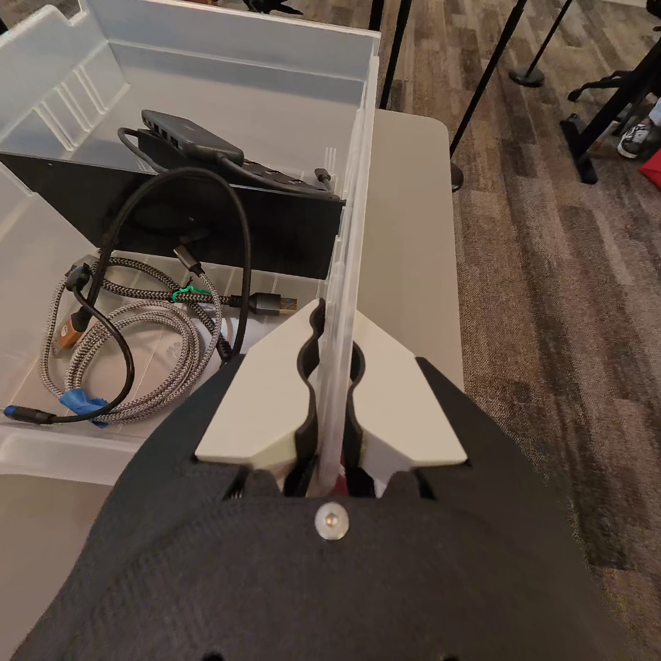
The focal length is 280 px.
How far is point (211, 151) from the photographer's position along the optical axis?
0.571 ft

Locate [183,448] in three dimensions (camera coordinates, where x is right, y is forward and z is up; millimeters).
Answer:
(-35, 65, -28)

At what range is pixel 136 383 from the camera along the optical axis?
6.94 inches

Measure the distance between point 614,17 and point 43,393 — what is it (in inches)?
191.22

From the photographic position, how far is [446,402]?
0.078 metres

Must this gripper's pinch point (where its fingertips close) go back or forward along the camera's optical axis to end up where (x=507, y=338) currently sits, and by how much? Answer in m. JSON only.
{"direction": "forward", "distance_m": 0.907}

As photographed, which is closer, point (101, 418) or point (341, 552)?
point (341, 552)

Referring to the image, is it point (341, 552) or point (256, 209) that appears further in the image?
point (256, 209)

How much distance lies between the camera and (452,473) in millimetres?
61

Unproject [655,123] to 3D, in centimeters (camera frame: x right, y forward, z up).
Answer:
(181.0, 154.5, 115.4)

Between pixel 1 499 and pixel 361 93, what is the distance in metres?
0.349

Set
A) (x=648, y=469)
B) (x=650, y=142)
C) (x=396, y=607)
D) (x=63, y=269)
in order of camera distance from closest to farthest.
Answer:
(x=396, y=607), (x=63, y=269), (x=648, y=469), (x=650, y=142)

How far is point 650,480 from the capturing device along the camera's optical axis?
0.871m

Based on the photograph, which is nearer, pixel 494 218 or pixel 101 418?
pixel 101 418

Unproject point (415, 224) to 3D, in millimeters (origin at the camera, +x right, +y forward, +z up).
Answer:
(80, 260, 99)

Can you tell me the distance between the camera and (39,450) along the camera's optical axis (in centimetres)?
11.7

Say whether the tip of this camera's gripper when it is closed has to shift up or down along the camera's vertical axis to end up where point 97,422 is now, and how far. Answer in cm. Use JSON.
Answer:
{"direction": "down", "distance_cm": 6.8}

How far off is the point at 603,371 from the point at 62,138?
1481 millimetres

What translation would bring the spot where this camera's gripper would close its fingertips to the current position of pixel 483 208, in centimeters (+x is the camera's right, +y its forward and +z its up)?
(75.2, 121.4, 58.5)

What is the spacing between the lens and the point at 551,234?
1.321 m

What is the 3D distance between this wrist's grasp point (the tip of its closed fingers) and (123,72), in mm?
265

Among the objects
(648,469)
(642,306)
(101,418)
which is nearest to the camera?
(101,418)

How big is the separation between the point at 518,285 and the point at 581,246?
449 millimetres

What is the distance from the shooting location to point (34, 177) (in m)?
0.157

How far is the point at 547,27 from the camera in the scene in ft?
7.927

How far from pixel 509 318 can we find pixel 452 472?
124.2 cm

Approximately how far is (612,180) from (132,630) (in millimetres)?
2358
